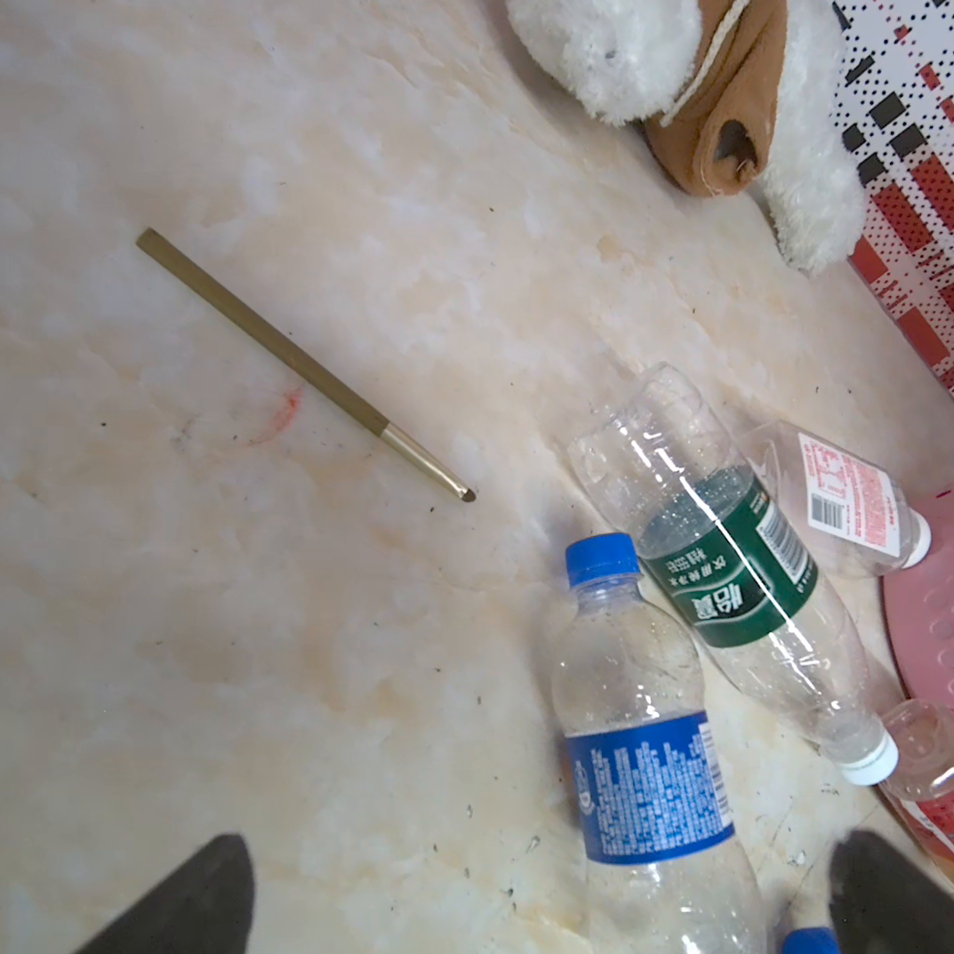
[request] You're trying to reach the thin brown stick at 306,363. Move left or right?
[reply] Left for the thin brown stick at 306,363.
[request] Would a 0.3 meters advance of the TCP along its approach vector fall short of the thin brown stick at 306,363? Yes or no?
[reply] No
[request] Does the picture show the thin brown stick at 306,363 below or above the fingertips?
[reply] In the picture, the thin brown stick at 306,363 is above the fingertips.
